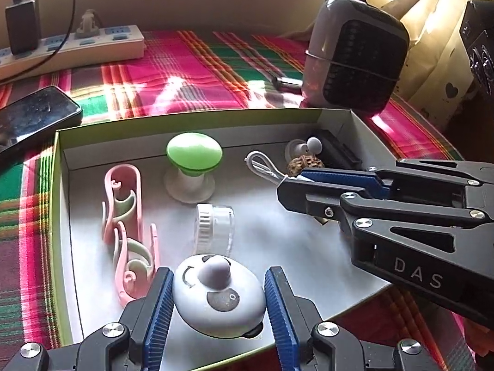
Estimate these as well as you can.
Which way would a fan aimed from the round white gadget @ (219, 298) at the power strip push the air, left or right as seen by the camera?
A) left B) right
A
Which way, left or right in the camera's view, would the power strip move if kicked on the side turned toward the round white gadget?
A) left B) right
A
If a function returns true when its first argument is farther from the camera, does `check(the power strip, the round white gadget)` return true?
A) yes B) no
A
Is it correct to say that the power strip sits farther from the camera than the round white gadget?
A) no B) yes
B
